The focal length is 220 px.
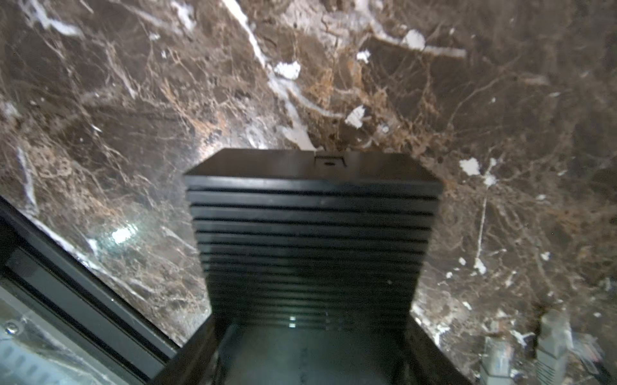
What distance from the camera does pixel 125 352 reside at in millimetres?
163

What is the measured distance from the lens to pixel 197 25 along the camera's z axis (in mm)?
102

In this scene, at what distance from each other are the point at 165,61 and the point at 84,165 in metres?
0.078

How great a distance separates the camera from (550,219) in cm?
11.4

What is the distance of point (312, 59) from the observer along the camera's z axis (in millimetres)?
102

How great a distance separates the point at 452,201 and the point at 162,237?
171mm

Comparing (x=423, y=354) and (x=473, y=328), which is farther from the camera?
(x=473, y=328)

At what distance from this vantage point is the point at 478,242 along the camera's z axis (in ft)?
0.396

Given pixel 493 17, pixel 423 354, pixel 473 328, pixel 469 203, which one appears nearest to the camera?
pixel 423 354

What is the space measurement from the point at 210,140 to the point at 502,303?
0.191 metres

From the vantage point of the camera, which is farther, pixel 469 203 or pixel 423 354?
pixel 469 203

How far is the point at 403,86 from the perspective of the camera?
0.337 ft

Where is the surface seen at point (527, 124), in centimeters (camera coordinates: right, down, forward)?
(10.4, -3.0, 10.3)

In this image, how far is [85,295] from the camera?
15.3cm

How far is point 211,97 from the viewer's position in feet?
0.363

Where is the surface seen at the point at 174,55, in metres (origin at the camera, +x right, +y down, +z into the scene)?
(-0.066, -0.063, 0.107)

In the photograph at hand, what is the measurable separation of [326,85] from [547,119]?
0.346ft

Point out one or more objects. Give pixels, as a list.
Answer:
- black ribbed box (311, 233)
